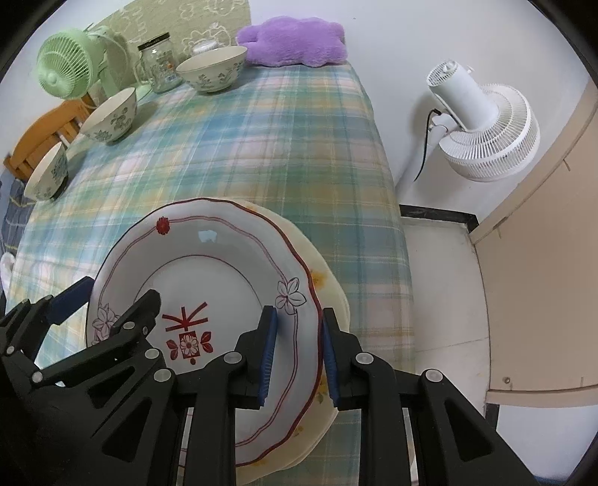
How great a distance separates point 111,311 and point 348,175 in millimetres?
243

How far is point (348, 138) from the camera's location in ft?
0.806

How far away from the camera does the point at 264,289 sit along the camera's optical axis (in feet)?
0.430

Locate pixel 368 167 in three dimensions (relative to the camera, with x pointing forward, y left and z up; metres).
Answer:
(0.226, -0.077, 0.095)

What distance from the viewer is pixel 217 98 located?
299mm

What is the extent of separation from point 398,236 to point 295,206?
0.098 m

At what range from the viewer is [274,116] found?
266 millimetres

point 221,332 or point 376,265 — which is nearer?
point 221,332

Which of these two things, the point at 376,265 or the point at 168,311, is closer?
the point at 168,311

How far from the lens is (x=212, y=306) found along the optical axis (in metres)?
0.138

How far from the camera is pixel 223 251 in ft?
0.462

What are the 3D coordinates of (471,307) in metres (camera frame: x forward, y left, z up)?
(0.848, -0.831, -0.242)

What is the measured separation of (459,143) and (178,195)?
1.765 ft

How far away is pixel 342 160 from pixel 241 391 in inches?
9.12

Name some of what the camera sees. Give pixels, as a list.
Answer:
- white fan (482, 123)

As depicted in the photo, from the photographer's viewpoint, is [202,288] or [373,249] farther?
[373,249]

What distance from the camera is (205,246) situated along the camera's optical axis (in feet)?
0.468

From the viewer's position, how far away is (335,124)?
257 mm
